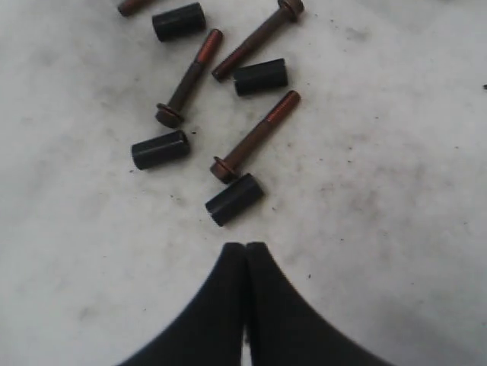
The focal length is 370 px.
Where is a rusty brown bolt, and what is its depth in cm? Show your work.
Position in the image: (224, 169)
Endpoints: (215, 176), (297, 104)
Span in the image = √((297 - 215)² + (176 - 104)²) = 109 px
Physical span ≈ 7.2 cm
Depth = focal length × physical span / span in the image = 370 × 7.2 / 109 = 24.4 cm
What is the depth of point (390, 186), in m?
0.228
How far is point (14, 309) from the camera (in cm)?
24.3
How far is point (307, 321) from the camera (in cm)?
7.4
